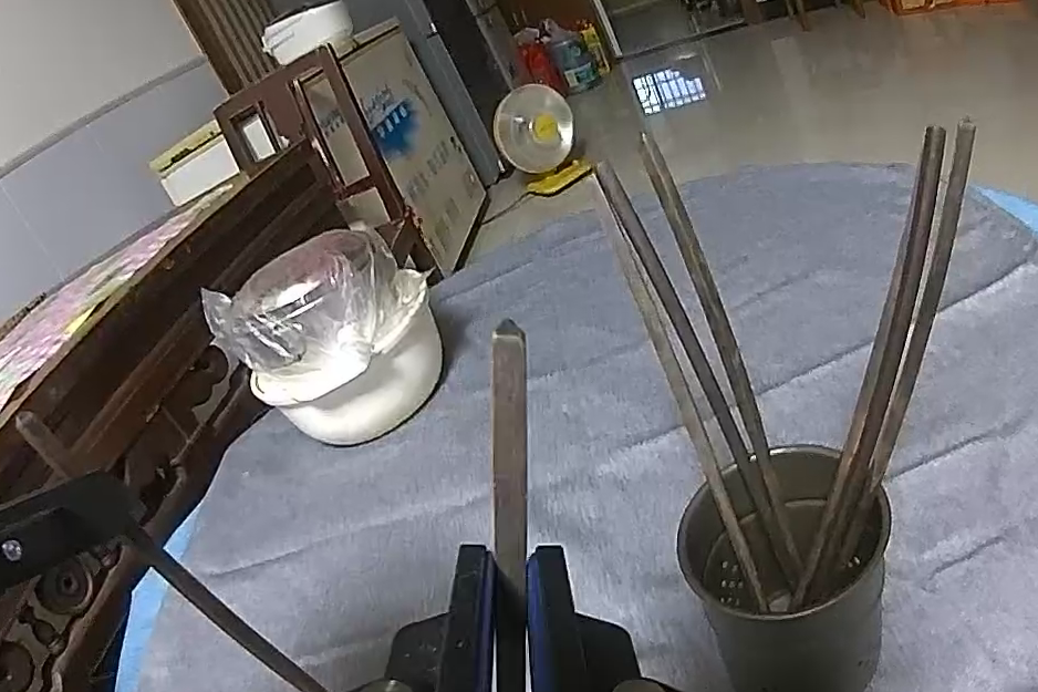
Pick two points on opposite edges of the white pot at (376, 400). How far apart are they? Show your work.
Actual span: about 14.6 cm
Edges: (286, 416), (441, 353)
Span in pixels = sqrt((441 - 286)^2 + (416 - 353)^2) = 167 px
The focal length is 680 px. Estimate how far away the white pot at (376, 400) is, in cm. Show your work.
Depth = focal length * actual span / span in pixels = 680 * 14.6 / 167 = 59.4 cm
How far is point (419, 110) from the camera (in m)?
2.386
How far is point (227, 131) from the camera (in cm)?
160.7
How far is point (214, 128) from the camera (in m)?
1.665
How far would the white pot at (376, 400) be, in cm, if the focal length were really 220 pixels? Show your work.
Depth = focal length * actual span / span in pixels = 220 * 14.6 / 167 = 19.2 cm
